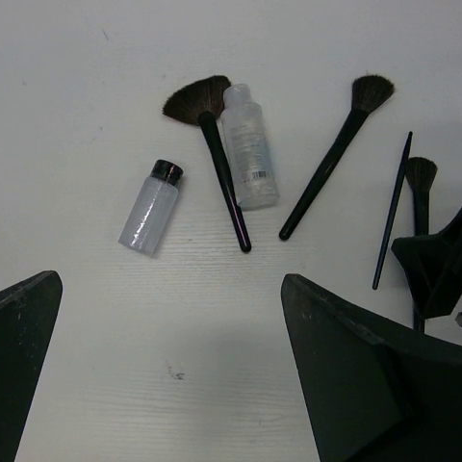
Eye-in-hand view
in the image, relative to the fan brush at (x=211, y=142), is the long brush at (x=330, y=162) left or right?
Right.
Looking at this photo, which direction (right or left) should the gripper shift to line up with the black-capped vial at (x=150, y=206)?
Left.
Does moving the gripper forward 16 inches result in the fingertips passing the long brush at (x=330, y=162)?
Yes.
